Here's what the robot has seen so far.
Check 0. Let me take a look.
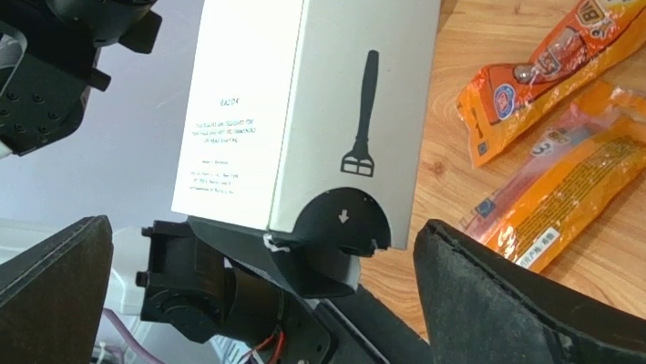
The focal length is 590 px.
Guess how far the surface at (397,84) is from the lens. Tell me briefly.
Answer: The surface at (397,84) sits 0.135 m from the camera.
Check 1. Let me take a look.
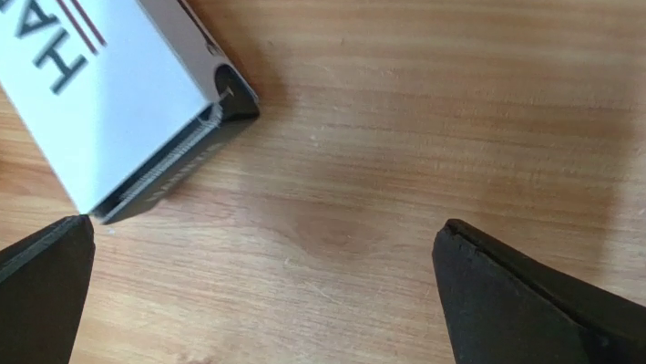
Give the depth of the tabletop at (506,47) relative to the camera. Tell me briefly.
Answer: The depth of the tabletop at (506,47) is 0.168 m.
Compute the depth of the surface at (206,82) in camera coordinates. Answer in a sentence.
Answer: The distance between the lens and the surface at (206,82) is 0.162 m.
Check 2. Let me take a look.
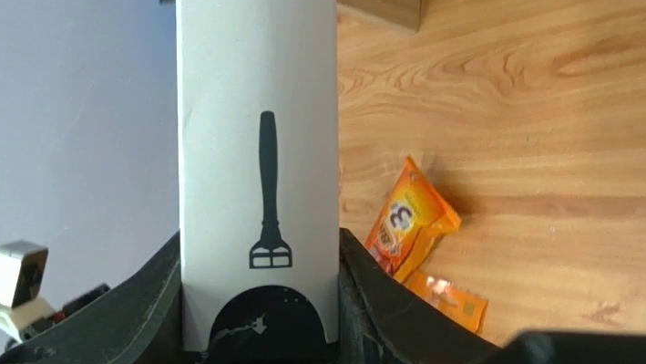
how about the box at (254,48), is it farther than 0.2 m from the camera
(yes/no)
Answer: no
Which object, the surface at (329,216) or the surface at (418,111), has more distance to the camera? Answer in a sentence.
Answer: From the camera's viewpoint, the farther of the surface at (329,216) and the surface at (418,111) is the surface at (418,111).
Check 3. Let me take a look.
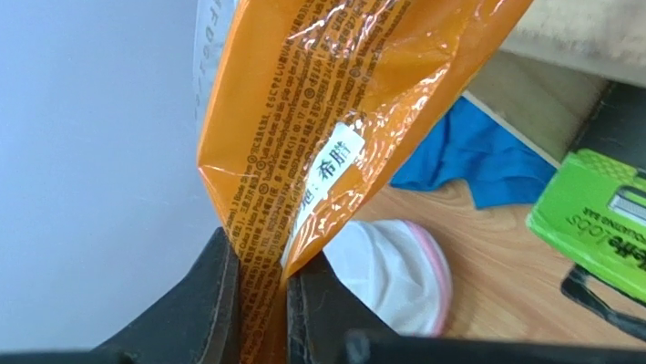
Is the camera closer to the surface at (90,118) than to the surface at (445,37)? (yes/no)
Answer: no
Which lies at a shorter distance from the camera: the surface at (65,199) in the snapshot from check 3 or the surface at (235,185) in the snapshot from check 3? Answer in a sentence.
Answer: Between the surface at (65,199) in the snapshot from check 3 and the surface at (235,185) in the snapshot from check 3, the lens is nearest to the surface at (235,185) in the snapshot from check 3.
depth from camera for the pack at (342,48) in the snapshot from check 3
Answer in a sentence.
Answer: The pack at (342,48) in the snapshot from check 3 is at a depth of 0.098 m.
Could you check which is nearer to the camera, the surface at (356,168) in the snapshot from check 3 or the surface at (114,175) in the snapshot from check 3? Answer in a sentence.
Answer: Between the surface at (114,175) in the snapshot from check 3 and the surface at (356,168) in the snapshot from check 3, the nearer to the camera turns out to be the surface at (356,168) in the snapshot from check 3.
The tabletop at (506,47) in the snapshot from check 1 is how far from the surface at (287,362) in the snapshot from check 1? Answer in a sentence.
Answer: The real-world distance between the surface at (287,362) in the snapshot from check 1 and the tabletop at (506,47) in the snapshot from check 1 is approximately 0.121 m.
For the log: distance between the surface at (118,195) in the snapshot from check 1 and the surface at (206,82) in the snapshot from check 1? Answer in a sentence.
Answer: As the crow flies, the surface at (118,195) in the snapshot from check 1 to the surface at (206,82) in the snapshot from check 1 is 0.045 m.
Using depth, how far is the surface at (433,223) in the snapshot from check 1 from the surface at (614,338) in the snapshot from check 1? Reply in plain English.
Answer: Straight-line distance, the surface at (433,223) in the snapshot from check 1 to the surface at (614,338) in the snapshot from check 1: 0.101 m.
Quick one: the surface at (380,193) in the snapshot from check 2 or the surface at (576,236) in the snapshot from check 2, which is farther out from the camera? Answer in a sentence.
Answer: Of the surface at (576,236) in the snapshot from check 2 and the surface at (380,193) in the snapshot from check 2, the one farther from the camera is the surface at (380,193) in the snapshot from check 2.
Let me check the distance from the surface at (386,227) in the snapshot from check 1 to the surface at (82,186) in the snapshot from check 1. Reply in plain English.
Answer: Straight-line distance, the surface at (386,227) in the snapshot from check 1 to the surface at (82,186) in the snapshot from check 1: 0.094 m.
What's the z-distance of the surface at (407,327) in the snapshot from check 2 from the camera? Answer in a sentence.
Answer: From where the picture was taken, the surface at (407,327) in the snapshot from check 2 is about 0.083 m away.
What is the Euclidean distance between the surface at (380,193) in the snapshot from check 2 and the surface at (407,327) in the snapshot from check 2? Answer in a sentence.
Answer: Measured point to point, the surface at (380,193) in the snapshot from check 2 and the surface at (407,327) in the snapshot from check 2 are 0.455 m apart.
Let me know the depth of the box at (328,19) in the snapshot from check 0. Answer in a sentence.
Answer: The box at (328,19) in the snapshot from check 0 appears at a camera distance of 0.132 m.
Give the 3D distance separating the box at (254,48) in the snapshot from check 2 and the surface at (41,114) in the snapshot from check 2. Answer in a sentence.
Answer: Measured in 3D, the distance from the box at (254,48) in the snapshot from check 2 to the surface at (41,114) in the snapshot from check 2 is 0.754 m.
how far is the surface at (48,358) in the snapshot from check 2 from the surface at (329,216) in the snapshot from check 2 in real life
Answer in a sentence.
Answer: A straight line from the surface at (329,216) in the snapshot from check 2 to the surface at (48,358) in the snapshot from check 2 would be 0.060 m long.
